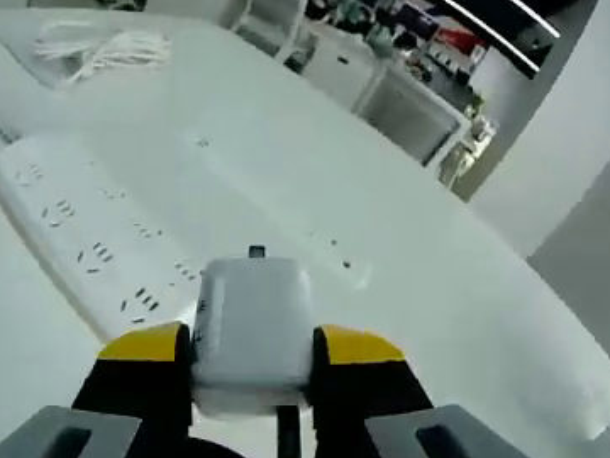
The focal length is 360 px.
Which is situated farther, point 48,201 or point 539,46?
point 539,46

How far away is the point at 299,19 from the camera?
6.458 feet

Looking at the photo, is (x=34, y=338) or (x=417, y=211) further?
(x=417, y=211)

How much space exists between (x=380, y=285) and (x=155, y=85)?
1.375 feet

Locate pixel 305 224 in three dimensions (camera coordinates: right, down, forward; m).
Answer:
(0.001, -0.005, 0.426)

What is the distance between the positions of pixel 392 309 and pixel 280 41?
214.5 cm

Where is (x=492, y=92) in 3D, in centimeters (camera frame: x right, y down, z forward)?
(265.9, -174.2, 421.2)

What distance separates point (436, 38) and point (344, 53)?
3.279 meters

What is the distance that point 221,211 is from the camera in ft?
1.178

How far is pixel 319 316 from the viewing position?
1.097ft

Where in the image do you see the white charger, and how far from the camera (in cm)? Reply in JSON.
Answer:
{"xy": [253, 328], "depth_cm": 10.5}

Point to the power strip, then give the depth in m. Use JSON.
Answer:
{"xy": [88, 238], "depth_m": 0.218}

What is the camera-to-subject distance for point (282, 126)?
0.599 m

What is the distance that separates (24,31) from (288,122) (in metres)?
0.497

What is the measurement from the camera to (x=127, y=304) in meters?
0.206

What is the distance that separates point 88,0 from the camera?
245.7cm

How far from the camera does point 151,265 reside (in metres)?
0.229

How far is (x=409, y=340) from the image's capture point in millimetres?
384

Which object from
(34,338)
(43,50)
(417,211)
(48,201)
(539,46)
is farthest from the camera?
(539,46)
